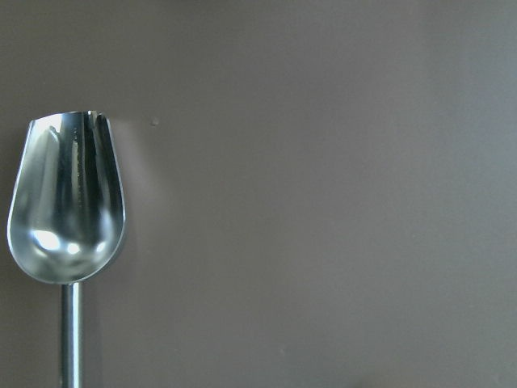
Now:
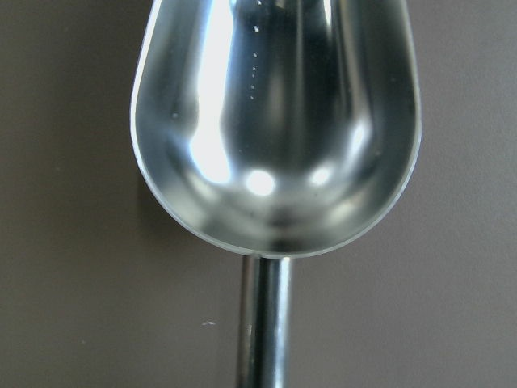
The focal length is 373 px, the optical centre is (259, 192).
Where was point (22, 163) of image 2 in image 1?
out of view
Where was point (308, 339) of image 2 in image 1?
[119, 326]
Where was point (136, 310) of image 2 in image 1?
[32, 317]
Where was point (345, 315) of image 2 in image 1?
[136, 312]
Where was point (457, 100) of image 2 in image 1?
[177, 197]
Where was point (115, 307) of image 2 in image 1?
[23, 316]
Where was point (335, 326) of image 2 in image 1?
[132, 318]
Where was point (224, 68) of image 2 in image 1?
[47, 201]
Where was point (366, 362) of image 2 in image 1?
[151, 337]
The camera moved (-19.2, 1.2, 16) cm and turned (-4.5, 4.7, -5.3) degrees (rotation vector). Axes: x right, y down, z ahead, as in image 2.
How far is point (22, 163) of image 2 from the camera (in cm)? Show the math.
Same point in image 1: out of view, so can't triangulate
Estimated depth ≈ 17.0 cm
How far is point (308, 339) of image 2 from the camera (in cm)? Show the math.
Same point in image 1: (119, 326)
Lens distortion: small
Corrected for the turn = (119, 326) rotated by (4.5, -4.7, 5.3) degrees = (76, 283)
Disparity in x = 76 − 308 = -232 px
Pixels from centre = 76 − 259 = -183 px
Depth = (focal length × move right − pixels from centre × move ahead) ÷ disparity = (373 × (-19.2) − (-183) × 16) ÷ (-232) = (-7161.6 − (-2928)) ÷ (-232) = -4233.6 ÷ (-232) = 18.2 cm
